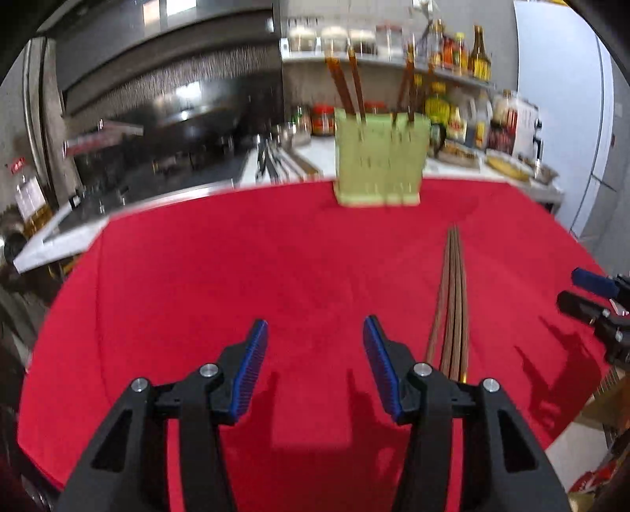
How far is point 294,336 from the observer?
196 mm

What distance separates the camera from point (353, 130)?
0.28 m

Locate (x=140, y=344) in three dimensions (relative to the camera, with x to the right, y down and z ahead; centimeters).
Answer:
(-16.9, 7.8, 18.3)

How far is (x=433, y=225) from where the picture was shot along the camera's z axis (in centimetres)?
31.4

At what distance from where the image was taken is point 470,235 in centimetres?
29.4

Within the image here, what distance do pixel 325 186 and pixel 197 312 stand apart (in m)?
0.30

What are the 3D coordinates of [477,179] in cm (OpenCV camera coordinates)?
(39.7, -20.8, 46.6)

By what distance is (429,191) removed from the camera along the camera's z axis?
15.65 inches

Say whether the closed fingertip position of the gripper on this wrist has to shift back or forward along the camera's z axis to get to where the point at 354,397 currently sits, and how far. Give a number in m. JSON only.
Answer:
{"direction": "forward", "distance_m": 0.024}

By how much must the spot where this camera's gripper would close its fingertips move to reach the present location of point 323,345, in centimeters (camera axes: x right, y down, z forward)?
(0.8, 3.0, 5.9)

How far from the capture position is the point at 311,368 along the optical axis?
174 millimetres

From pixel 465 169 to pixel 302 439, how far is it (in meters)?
0.68

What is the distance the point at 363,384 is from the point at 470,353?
0.10m

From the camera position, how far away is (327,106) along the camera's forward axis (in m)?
0.66

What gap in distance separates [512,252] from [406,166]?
0.20 meters

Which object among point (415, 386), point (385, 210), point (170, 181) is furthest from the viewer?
point (170, 181)

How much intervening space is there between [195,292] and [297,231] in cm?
14.6

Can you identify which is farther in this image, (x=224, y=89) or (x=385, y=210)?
(x=224, y=89)

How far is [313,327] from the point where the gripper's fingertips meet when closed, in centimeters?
7.4

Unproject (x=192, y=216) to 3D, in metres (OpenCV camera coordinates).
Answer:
(-0.198, -0.078, 0.354)

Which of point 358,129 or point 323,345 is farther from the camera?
point 358,129

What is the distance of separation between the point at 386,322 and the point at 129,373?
0.795ft

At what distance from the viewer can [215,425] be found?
0.05 m

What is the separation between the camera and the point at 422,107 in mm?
680

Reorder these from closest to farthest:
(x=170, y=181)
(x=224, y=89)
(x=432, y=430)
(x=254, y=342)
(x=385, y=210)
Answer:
(x=432, y=430) → (x=254, y=342) → (x=385, y=210) → (x=170, y=181) → (x=224, y=89)

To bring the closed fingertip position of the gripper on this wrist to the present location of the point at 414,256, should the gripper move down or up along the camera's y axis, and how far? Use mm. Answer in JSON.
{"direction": "up", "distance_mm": 44}

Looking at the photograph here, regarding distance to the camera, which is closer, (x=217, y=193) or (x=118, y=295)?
(x=118, y=295)
